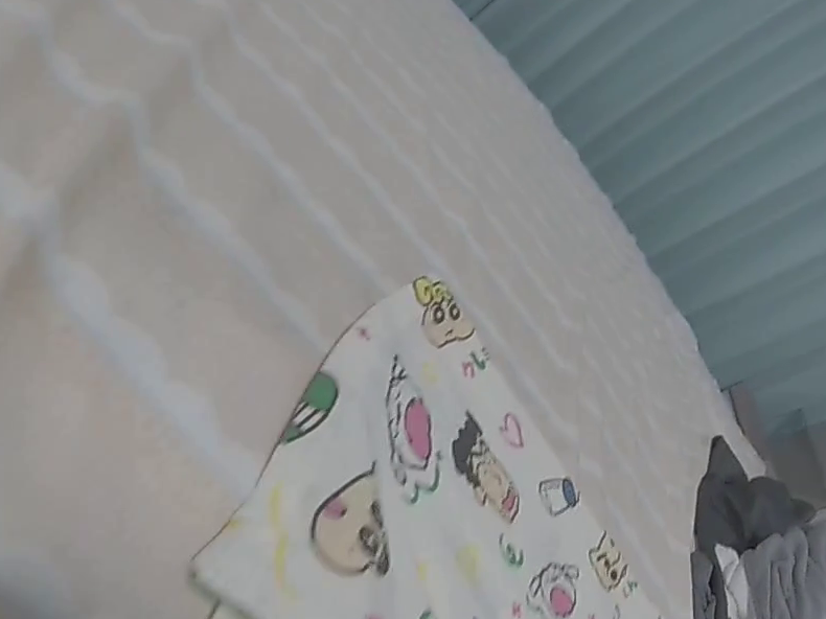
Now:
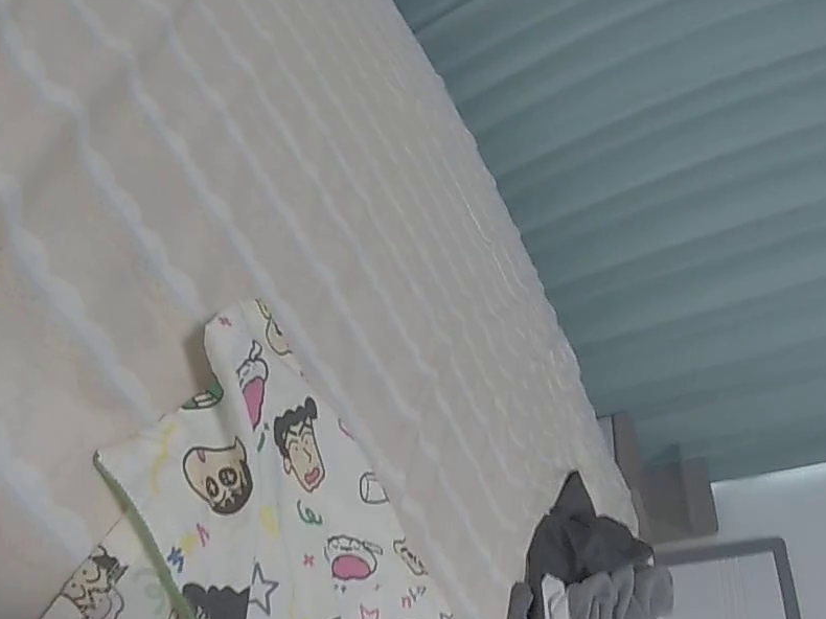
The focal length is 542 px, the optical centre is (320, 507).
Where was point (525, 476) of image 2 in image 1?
[675, 440]
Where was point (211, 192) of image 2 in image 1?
[334, 137]
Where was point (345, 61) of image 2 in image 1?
[417, 39]
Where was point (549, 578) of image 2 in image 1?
[721, 547]
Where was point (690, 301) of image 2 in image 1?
[791, 253]
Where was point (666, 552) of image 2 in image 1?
[806, 527]
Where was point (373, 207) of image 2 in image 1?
[482, 167]
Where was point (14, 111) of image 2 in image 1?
[123, 50]
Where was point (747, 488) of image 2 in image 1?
out of view
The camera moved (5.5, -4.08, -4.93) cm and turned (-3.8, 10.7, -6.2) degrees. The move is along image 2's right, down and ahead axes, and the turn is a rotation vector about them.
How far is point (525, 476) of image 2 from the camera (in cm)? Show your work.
Same point in image 1: (675, 440)
Lens distortion: too large to triangulate
Depth ~ 73.8 cm
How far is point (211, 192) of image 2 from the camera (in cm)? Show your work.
Same point in image 1: (334, 137)
Lens distortion: too large to triangulate
Depth ~ 33.7 cm
